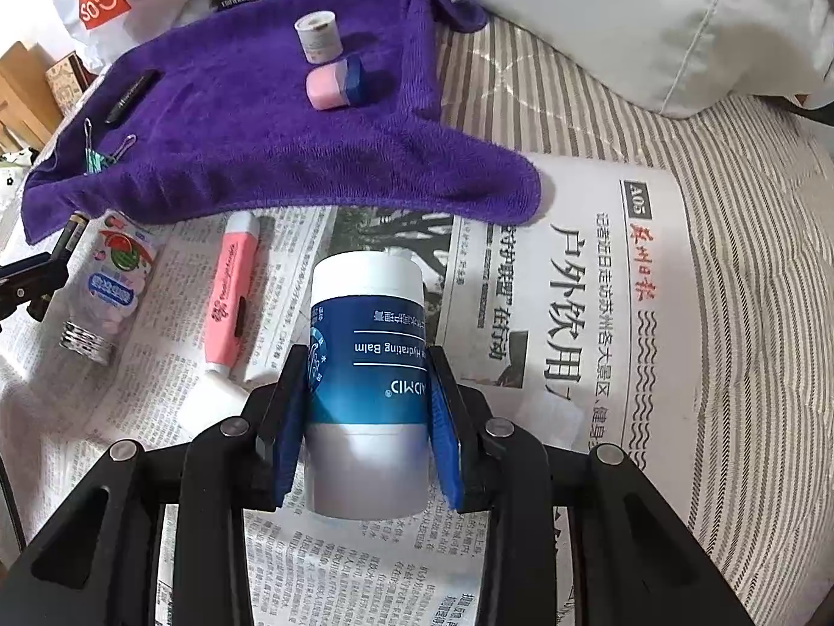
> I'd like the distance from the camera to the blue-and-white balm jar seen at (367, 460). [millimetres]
87
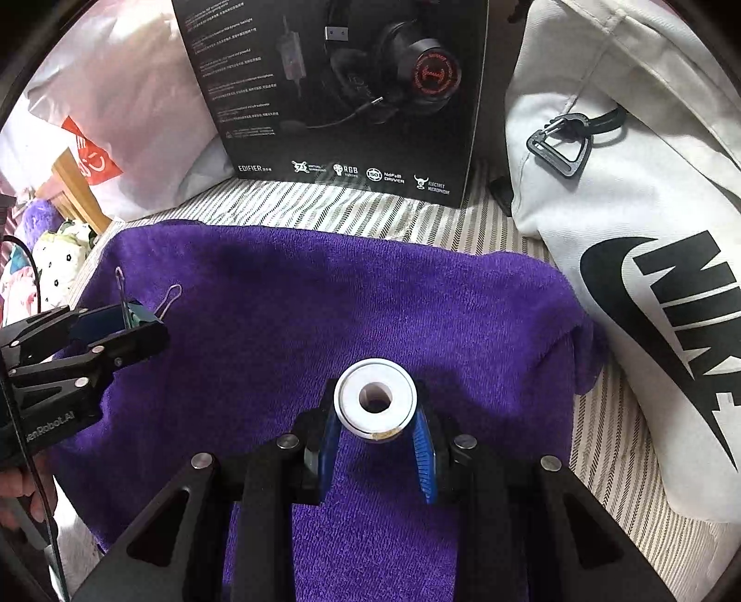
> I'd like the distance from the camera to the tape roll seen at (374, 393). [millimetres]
103
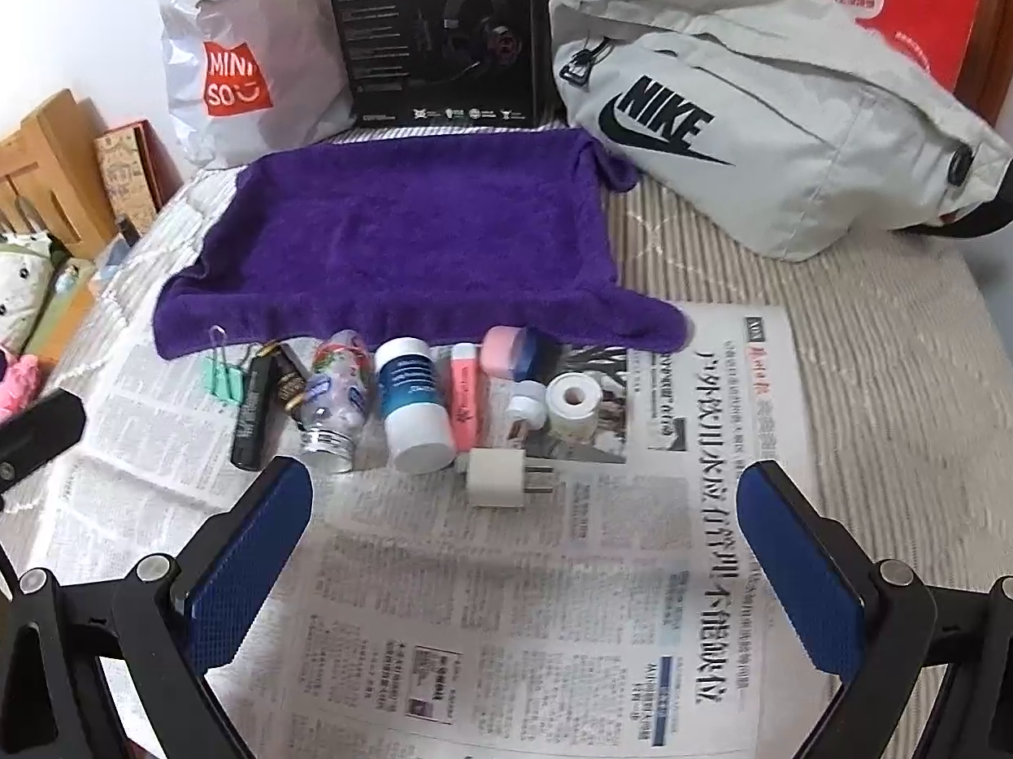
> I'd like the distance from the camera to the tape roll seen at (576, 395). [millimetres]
275
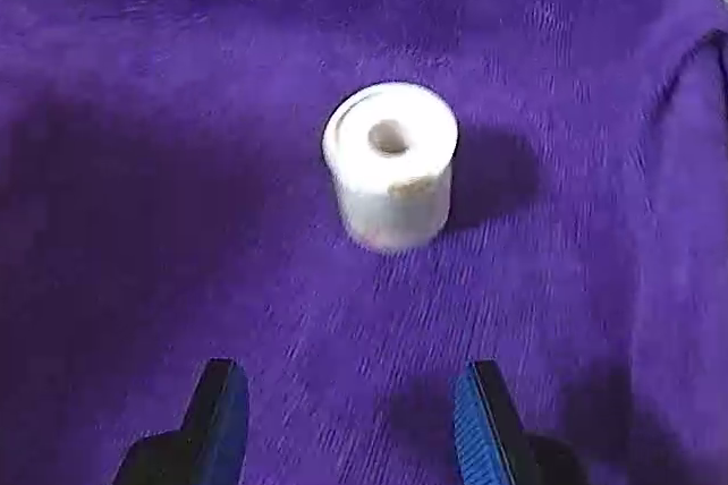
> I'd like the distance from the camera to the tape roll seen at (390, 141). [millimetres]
164
